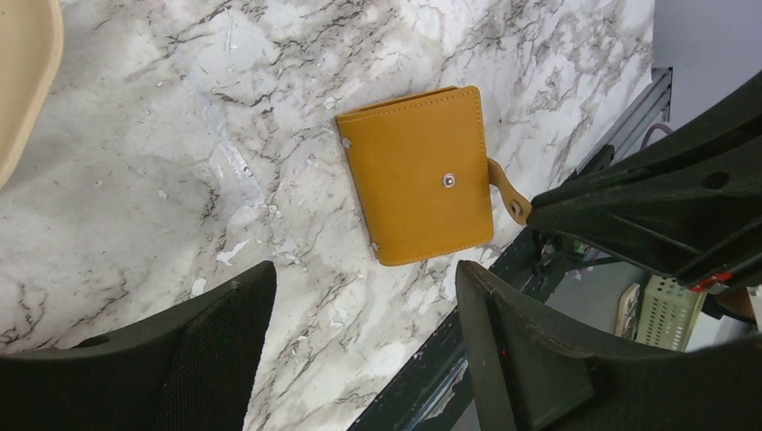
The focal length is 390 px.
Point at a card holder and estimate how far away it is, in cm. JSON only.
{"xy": [424, 172], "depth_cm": 23.4}
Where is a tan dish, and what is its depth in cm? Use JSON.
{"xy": [35, 42], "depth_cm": 12.5}
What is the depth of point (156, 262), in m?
0.177
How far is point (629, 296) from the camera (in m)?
0.717
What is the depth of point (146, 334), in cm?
7.8
